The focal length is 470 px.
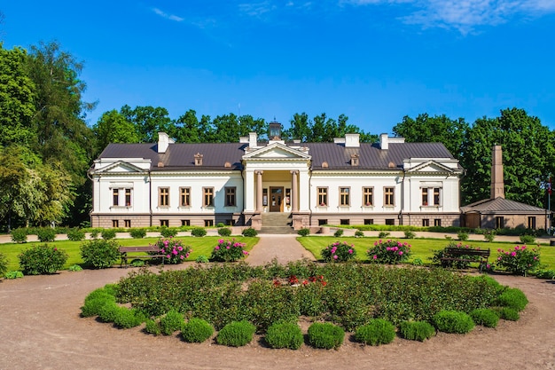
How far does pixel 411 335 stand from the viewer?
9914 millimetres

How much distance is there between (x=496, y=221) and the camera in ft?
136

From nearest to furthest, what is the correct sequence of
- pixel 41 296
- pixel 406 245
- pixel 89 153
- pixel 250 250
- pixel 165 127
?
pixel 41 296 → pixel 406 245 → pixel 250 250 → pixel 89 153 → pixel 165 127

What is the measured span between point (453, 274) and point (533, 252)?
571 centimetres

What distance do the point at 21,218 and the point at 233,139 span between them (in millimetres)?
32990

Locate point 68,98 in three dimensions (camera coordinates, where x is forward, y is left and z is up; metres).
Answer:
(50.03, 22.11, 9.11)

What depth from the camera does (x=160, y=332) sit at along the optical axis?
10.3m

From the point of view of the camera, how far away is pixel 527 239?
30.5 meters

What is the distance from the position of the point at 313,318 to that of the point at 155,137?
197ft

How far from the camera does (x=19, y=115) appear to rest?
42594mm

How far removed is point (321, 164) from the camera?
4741 cm

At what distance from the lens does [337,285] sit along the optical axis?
523 inches

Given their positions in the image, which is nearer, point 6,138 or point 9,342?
point 9,342

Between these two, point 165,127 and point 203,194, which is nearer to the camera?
point 203,194

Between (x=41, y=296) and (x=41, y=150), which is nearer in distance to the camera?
(x=41, y=296)

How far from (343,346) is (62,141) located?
44.3 m

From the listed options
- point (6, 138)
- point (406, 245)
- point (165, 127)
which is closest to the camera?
point (406, 245)

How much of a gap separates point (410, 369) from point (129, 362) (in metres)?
5.07

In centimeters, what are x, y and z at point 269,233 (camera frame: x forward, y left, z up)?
(3841, 68, -396)

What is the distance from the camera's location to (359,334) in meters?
9.77

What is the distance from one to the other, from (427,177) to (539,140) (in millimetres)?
15066

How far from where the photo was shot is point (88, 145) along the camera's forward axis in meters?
55.2

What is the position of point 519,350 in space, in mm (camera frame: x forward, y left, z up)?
(9375, -4793, -3289)
